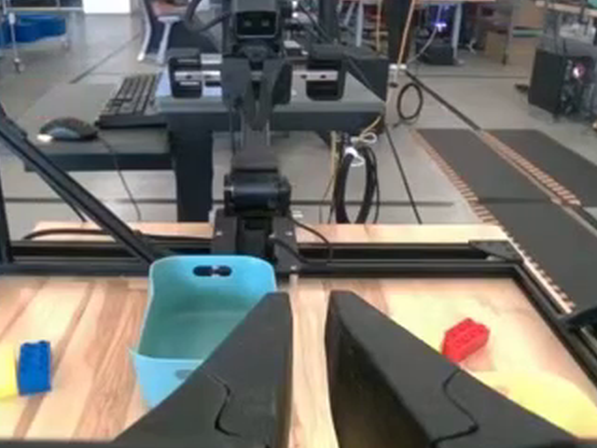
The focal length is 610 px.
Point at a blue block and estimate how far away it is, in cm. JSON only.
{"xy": [34, 351], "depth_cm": 64.5}
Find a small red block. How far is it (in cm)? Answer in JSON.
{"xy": [465, 336], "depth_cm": 69.9}
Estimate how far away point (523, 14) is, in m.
5.258
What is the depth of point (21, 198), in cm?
298.4
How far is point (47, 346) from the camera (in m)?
0.656
